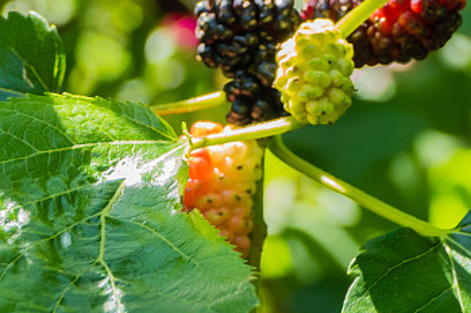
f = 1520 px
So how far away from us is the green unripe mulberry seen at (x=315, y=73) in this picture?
About 20.0 cm.

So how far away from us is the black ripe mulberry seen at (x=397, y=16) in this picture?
About 21.6 cm.

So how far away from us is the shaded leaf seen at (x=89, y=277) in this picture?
About 18.5 cm.

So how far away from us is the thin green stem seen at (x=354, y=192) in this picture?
About 21.2 cm.

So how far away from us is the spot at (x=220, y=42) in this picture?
About 21.9 cm.

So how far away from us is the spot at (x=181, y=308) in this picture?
About 18.2 cm.

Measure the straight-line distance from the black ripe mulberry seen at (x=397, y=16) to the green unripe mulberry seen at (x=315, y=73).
About 2.2 cm.

